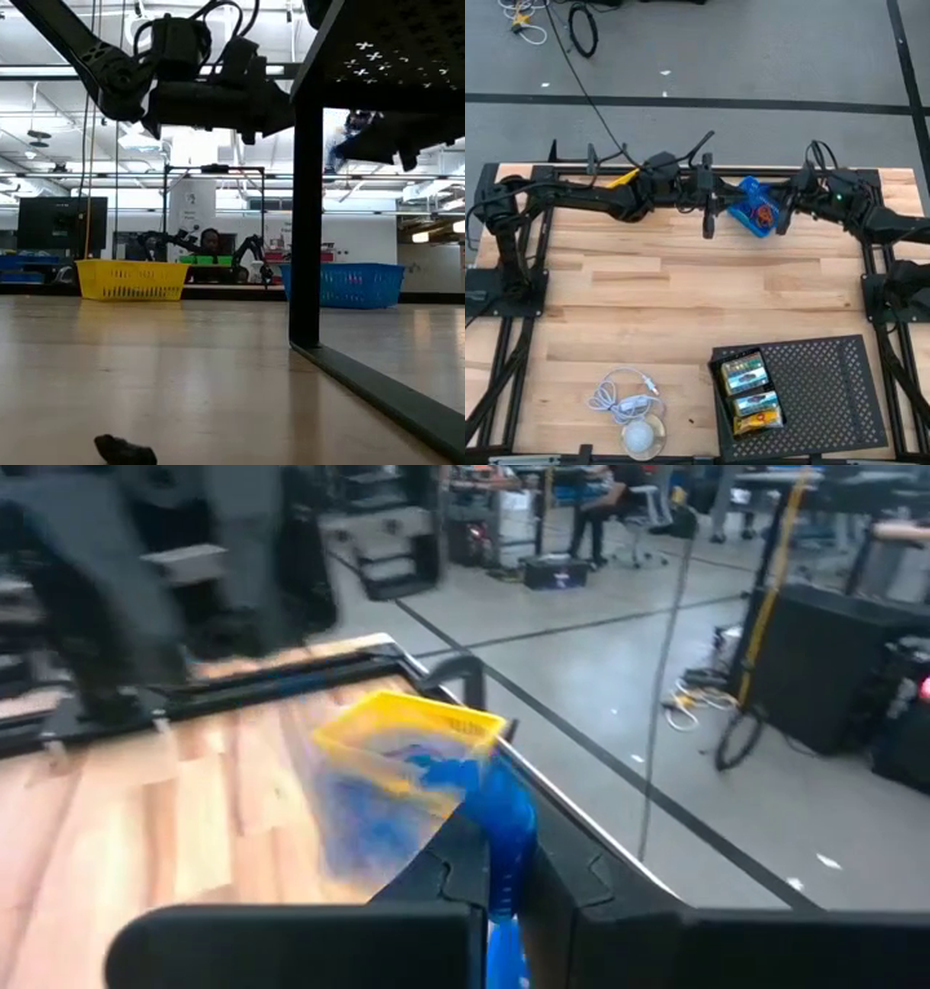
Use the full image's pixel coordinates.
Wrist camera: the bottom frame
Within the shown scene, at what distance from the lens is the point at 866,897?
1.329 m

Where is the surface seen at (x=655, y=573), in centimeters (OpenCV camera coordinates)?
(193.2, -153.8, 463.7)

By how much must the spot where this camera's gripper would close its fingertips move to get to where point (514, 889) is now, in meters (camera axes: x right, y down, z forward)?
(0.000, 0.012, -0.020)

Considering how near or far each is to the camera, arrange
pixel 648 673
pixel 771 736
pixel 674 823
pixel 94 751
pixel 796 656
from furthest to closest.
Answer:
pixel 648 673
pixel 771 736
pixel 796 656
pixel 674 823
pixel 94 751

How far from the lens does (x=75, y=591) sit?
0.130 metres

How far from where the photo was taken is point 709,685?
8.020 feet

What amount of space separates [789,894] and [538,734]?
108.9cm

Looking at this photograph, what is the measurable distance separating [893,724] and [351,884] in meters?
2.248

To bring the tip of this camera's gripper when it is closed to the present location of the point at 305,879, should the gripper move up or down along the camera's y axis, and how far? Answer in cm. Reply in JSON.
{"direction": "down", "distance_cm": 9.8}

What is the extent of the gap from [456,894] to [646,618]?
12.603 feet

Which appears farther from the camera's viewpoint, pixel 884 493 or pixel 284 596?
pixel 884 493

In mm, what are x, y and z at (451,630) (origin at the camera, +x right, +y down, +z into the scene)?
(-68, -706, 3370)

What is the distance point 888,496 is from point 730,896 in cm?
221.9

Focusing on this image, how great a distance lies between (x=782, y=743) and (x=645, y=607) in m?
2.031

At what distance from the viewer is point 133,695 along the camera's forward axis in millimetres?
569

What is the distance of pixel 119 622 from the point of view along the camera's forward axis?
13.8 cm

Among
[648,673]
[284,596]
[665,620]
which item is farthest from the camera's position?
[665,620]

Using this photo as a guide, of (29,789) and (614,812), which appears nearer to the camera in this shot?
(29,789)

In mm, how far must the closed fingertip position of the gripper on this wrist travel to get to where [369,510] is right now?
126

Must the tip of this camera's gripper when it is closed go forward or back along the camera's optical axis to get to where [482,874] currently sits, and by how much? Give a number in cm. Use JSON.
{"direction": "back", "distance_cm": 4.2}

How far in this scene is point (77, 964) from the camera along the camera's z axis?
0.307 m

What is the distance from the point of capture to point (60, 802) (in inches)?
17.81

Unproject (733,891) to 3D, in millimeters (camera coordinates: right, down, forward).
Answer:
(797, 471, 1367)

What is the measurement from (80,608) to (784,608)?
2.304m

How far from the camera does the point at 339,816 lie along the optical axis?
43.0cm

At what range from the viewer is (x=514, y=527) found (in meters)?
4.711
